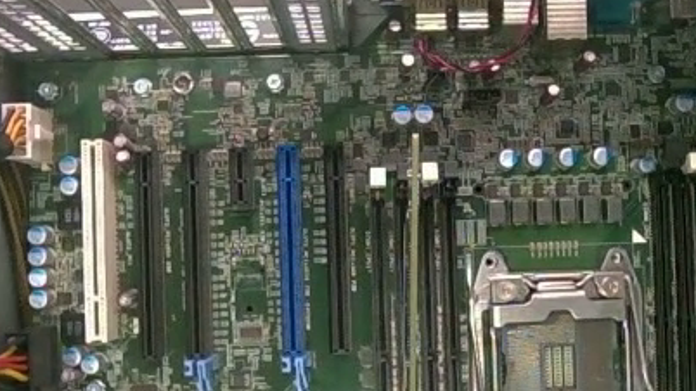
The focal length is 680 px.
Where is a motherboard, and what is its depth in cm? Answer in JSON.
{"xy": [227, 270], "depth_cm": 30.1}
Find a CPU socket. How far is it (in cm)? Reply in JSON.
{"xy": [561, 383], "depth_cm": 30.0}
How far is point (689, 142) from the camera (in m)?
0.305
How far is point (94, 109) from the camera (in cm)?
30.1
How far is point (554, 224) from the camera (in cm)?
30.3
